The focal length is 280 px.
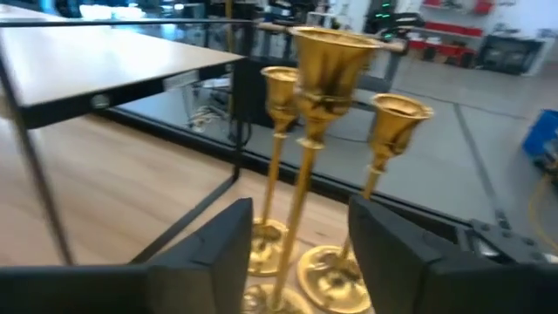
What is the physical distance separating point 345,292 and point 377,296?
15.4cm

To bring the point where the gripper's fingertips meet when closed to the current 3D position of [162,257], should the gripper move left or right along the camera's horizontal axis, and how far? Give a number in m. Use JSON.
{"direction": "left", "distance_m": 0.035}

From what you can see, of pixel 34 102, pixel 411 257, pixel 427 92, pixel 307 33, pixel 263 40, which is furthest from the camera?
pixel 427 92

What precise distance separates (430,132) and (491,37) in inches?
120.35

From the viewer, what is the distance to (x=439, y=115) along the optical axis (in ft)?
11.516

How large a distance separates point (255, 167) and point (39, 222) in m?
0.227

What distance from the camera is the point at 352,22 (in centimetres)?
255.3

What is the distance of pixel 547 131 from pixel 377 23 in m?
1.855

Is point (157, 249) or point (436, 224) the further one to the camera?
point (436, 224)

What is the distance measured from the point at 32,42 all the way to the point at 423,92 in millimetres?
4894

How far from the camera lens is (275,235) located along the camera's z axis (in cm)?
25.8

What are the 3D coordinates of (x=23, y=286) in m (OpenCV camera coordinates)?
(-0.031, 0.016, 0.035)

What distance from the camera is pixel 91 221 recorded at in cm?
26.6

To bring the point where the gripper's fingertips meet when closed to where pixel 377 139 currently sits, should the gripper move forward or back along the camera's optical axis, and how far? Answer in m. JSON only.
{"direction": "forward", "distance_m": 0.057}

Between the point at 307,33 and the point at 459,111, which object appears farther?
the point at 459,111

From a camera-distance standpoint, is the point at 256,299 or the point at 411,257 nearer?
the point at 411,257

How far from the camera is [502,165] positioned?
2482mm

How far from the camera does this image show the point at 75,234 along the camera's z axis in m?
0.250

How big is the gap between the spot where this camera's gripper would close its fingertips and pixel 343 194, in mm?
240

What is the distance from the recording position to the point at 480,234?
0.286 m

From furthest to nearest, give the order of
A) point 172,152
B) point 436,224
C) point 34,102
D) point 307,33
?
point 172,152 > point 436,224 > point 34,102 > point 307,33

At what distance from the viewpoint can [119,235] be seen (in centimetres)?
25.5

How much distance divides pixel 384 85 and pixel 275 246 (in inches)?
93.03

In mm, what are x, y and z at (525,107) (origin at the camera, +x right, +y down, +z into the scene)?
(3742, -759, 4237)

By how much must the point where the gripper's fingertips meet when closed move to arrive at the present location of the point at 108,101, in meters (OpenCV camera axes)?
(-0.106, -0.050, 0.050)

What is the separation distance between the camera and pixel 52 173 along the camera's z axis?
321 mm

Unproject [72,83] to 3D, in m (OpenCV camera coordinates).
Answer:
(-0.113, -0.041, 0.156)
